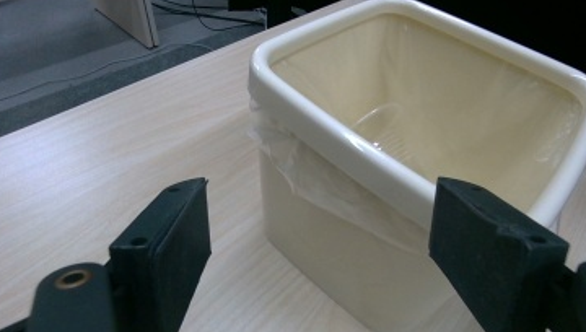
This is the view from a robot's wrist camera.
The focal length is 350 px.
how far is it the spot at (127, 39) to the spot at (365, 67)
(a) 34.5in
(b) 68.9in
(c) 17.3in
b
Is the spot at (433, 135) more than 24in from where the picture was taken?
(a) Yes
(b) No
b
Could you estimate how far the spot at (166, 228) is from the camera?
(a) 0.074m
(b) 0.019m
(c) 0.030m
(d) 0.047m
a
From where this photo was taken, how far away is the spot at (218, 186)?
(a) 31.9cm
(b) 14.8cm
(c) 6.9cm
a
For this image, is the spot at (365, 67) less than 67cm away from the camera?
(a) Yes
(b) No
a
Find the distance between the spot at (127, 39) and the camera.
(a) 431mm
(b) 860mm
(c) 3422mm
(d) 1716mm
d
